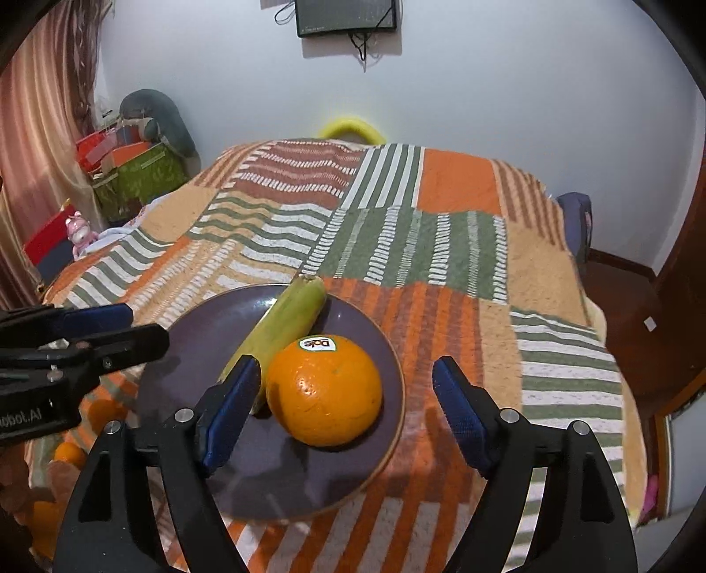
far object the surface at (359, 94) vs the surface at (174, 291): The surface at (359, 94)
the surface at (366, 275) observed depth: 27 cm
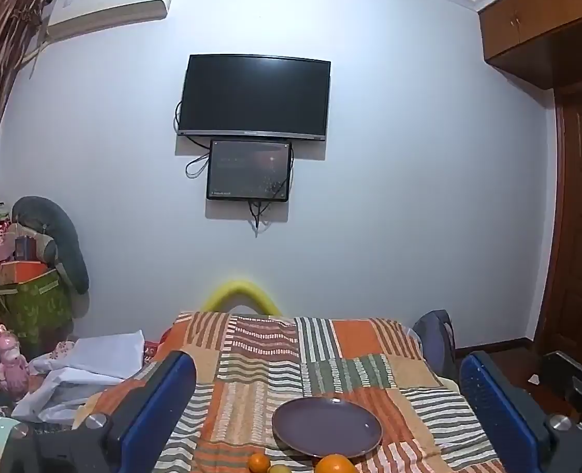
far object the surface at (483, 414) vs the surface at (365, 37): The surface at (365, 37)
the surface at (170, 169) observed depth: 152 cm
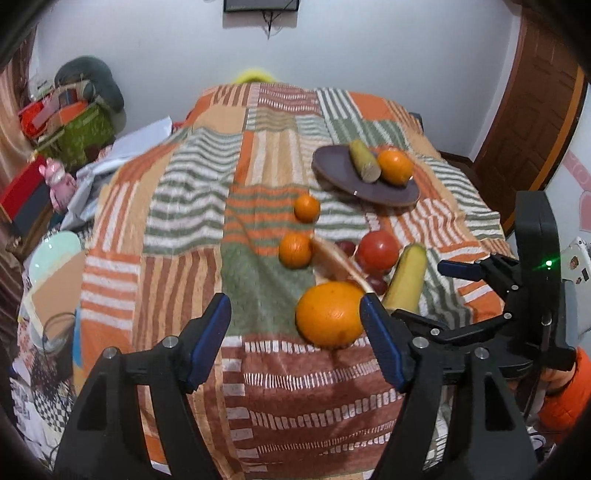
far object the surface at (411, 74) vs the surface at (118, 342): The surface at (411, 74)
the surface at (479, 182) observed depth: 161 cm
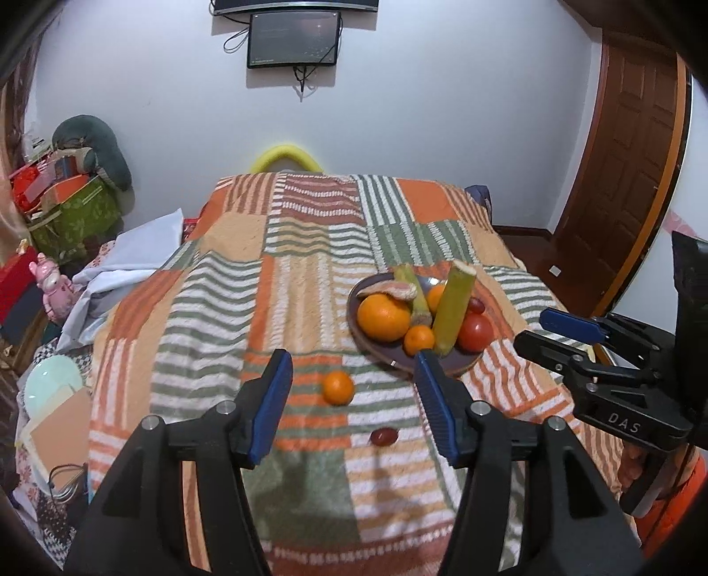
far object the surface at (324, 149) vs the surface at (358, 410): The surface at (324, 149)
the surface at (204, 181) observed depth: 119 cm
